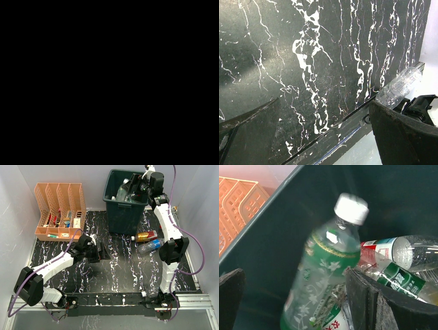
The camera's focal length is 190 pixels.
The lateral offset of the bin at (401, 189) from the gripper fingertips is 6 inches to the right.
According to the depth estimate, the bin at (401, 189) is 11 inches from the camera.
